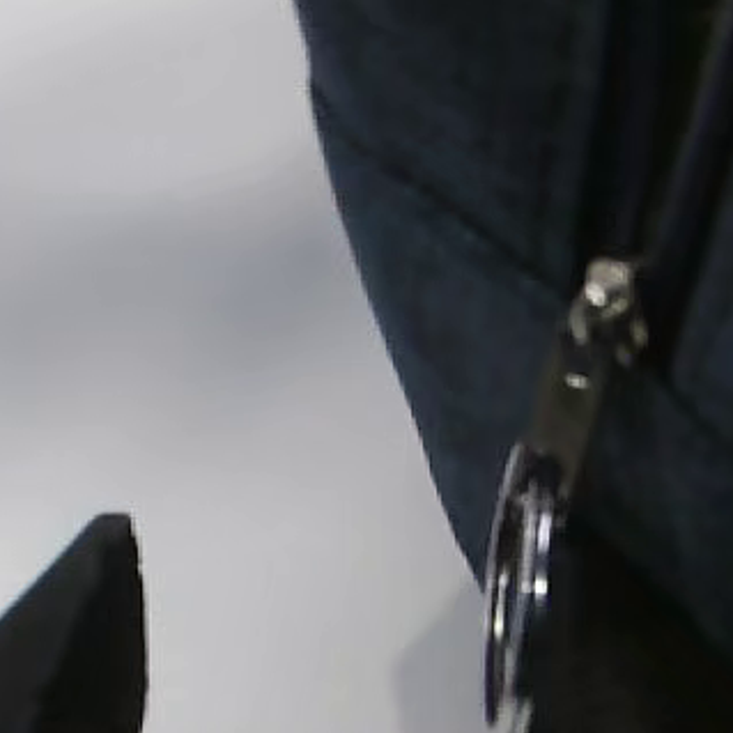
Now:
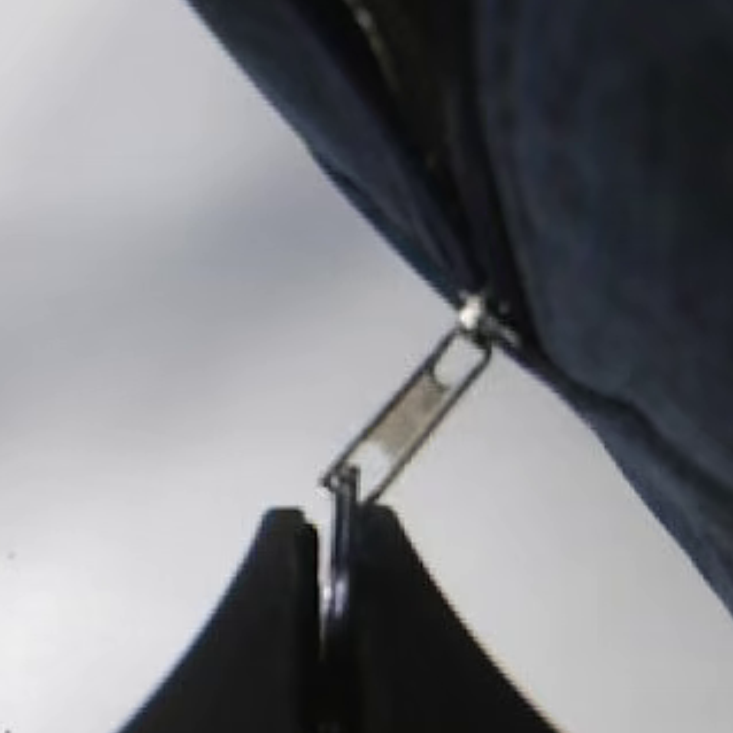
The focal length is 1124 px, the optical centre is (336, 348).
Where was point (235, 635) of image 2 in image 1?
on the gripper
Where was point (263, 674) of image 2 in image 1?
on the gripper
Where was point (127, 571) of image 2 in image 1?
out of view
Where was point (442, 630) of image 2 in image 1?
on the gripper
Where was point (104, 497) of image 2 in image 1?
out of view
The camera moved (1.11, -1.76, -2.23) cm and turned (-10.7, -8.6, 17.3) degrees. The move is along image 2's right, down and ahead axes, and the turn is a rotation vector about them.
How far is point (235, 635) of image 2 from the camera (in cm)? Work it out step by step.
Same point in image 1: it moves with the camera, so can't triangulate
Estimated depth ≈ 9.0 cm
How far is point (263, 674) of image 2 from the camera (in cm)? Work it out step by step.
Same point in image 1: it moves with the camera, so can't triangulate
Estimated depth ≈ 8.5 cm
